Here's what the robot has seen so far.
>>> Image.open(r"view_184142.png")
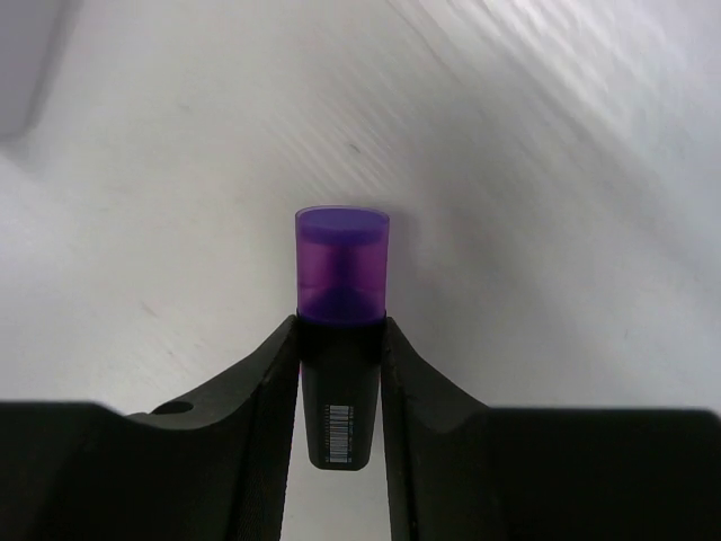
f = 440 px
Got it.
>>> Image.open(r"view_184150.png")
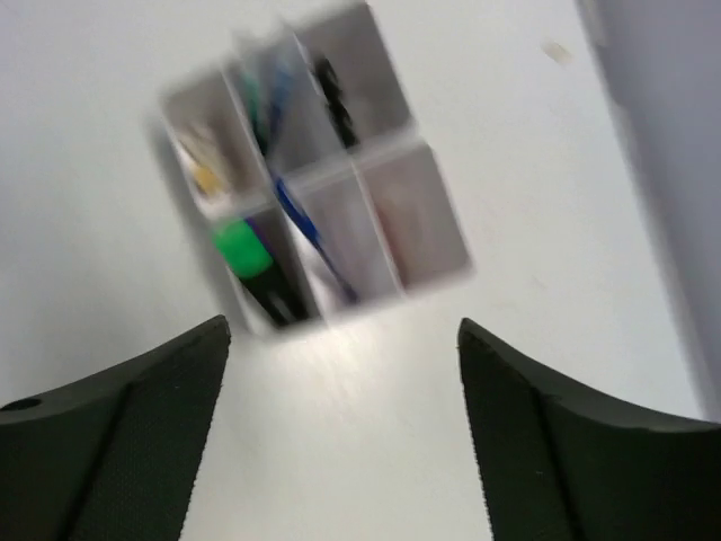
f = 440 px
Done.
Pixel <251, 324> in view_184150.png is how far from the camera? 0.36 m
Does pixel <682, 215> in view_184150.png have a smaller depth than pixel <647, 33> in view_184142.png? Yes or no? No
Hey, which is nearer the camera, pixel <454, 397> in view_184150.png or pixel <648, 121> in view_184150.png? Pixel <454, 397> in view_184150.png
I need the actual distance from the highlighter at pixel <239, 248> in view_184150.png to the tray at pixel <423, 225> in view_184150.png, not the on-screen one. 0.13 m
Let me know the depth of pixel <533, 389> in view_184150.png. 0.09 m
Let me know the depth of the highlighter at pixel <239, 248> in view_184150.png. 0.29 m
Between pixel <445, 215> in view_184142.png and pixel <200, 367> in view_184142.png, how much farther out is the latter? 0.07 m
